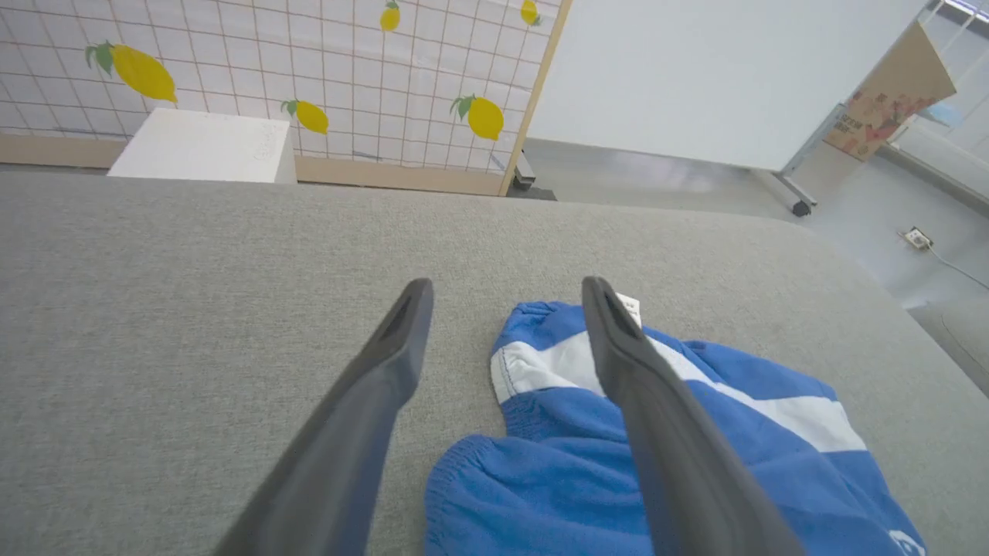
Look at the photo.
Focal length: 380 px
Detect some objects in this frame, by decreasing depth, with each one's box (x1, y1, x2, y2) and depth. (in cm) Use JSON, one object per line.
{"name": "whiteboard", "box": [528, 0, 926, 171], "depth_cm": 104.3}
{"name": "lemon print grid panel", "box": [0, 0, 562, 174], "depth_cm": 71.6}
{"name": "white box", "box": [107, 107, 297, 184], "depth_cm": 58.8}
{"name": "blue and white garment", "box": [425, 303, 926, 556], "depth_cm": 14.6}

